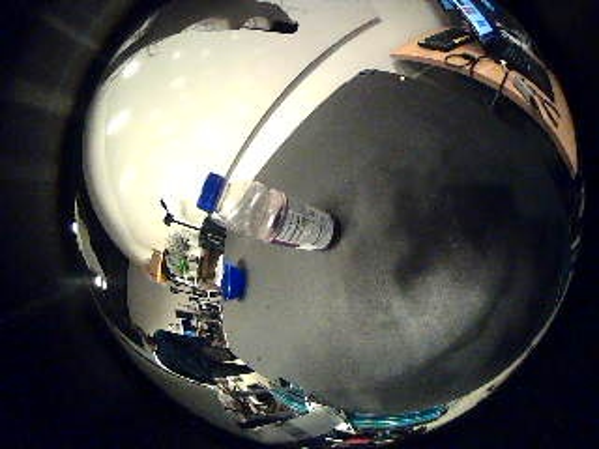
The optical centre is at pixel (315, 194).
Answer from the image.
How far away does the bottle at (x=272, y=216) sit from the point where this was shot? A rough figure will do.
14 cm
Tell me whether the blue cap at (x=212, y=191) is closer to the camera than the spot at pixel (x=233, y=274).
Yes
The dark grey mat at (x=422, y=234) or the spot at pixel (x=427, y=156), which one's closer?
The dark grey mat at (x=422, y=234)
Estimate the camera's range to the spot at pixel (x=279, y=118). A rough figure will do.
62 cm
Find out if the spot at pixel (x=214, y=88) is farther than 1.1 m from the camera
No
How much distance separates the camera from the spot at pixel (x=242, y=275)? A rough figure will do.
41 cm
